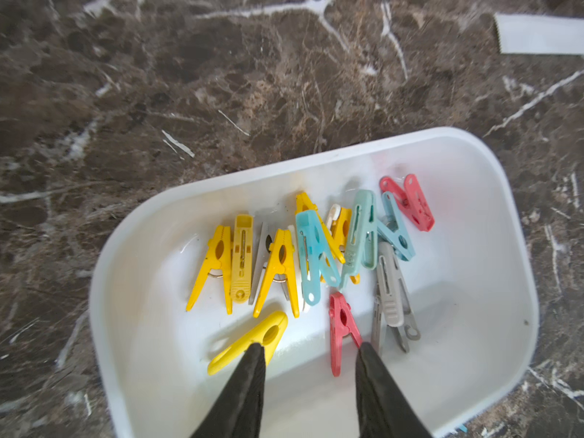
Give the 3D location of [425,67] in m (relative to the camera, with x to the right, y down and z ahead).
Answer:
(0.128, -0.136, 0.226)

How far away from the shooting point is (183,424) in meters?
0.146

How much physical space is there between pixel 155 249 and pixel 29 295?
0.086 meters

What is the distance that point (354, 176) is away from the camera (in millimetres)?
192

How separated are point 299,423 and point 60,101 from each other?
0.254 metres

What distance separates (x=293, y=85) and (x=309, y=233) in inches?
4.66

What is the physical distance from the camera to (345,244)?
7.20 inches

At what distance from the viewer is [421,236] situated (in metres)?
0.211

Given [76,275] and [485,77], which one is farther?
[485,77]

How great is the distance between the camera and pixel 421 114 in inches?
8.72

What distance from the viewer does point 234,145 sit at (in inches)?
7.40

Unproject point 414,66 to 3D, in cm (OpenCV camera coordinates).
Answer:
(11.5, -13.5, 22.3)

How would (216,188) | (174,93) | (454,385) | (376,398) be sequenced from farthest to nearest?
(174,93), (454,385), (216,188), (376,398)

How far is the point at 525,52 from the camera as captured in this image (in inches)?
9.87

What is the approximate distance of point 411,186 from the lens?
0.180 meters

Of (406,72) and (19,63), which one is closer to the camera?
(19,63)

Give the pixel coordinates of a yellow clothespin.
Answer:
[254, 339]

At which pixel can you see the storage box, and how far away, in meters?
(466,302), 0.199 meters
